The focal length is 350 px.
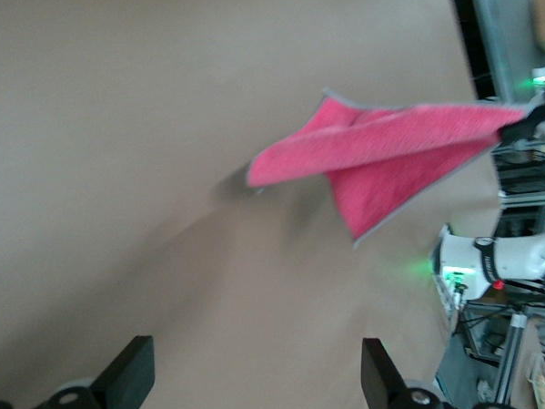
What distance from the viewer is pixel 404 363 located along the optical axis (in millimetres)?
848

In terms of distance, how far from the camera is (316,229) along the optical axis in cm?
66.8

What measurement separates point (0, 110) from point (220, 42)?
1.029 feet

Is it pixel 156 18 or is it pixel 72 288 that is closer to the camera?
pixel 72 288

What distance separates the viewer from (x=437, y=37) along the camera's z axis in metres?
1.148

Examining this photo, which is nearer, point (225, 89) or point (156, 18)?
point (156, 18)

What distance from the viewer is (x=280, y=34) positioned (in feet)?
2.116

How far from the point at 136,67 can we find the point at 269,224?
299mm

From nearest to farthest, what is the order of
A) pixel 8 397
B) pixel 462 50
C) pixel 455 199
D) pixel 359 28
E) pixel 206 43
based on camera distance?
pixel 8 397, pixel 206 43, pixel 359 28, pixel 455 199, pixel 462 50

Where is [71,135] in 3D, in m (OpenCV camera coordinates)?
(-0.226, -0.078, 0.401)

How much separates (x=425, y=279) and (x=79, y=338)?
855 millimetres

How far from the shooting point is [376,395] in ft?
0.405

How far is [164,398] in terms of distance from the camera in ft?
1.455

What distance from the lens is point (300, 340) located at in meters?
0.615

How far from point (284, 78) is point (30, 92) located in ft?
1.305

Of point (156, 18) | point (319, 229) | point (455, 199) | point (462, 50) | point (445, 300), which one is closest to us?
point (156, 18)

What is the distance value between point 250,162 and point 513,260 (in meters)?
0.788

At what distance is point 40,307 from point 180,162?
0.234 meters

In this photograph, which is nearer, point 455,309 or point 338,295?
point 338,295

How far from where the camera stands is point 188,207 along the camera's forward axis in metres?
0.491

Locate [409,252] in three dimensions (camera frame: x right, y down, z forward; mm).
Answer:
(359, 126, 908)

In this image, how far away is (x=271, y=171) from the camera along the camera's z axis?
0.462 metres

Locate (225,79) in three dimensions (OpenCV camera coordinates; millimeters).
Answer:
(-73, -193, 551)
